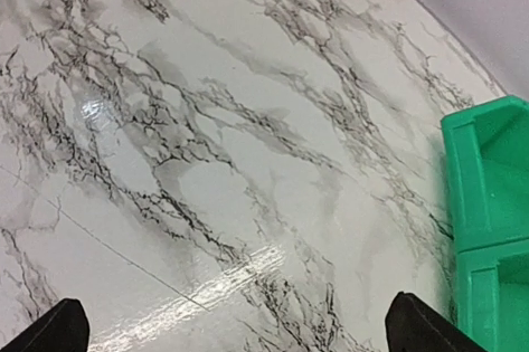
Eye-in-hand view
The distance from the camera to the bright green moulded plastic bin seen at (x=525, y=168) is 0.311 m.
With respect to the gripper tips, the lateral displacement of the bright green moulded plastic bin seen at (x=525, y=168) is 0.290 m right.
